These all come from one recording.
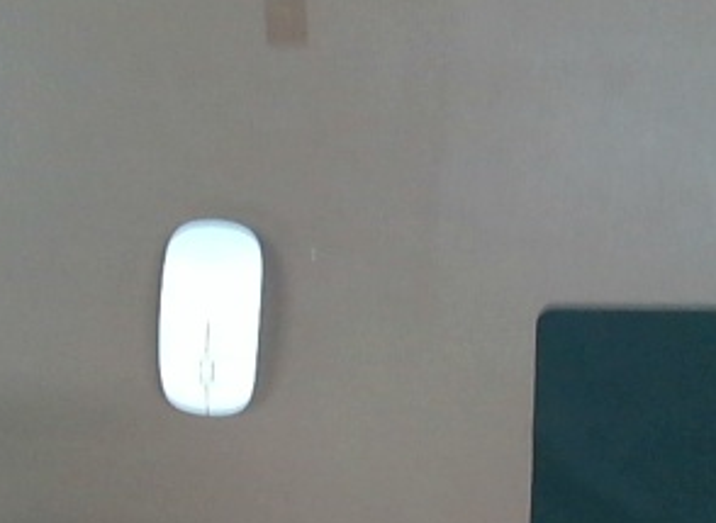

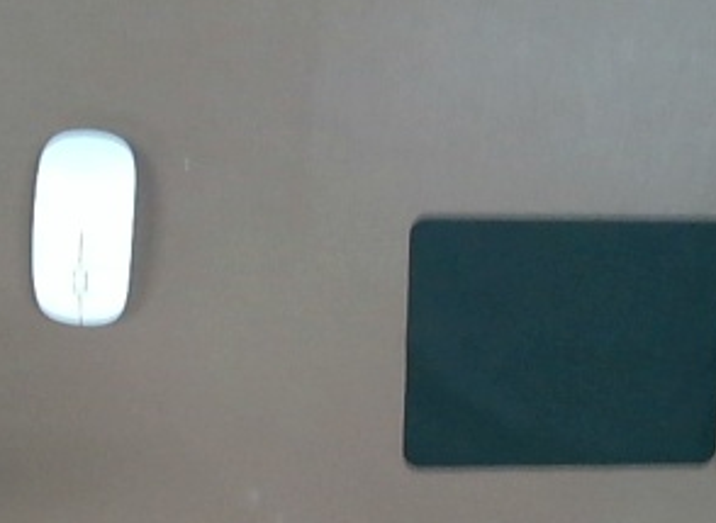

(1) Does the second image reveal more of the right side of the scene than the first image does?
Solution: yes
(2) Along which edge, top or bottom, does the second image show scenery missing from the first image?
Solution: bottom
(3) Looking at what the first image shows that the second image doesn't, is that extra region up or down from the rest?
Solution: up
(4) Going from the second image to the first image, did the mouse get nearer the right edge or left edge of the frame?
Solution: right edge
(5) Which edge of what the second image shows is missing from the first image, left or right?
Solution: right
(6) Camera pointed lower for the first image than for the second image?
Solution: no
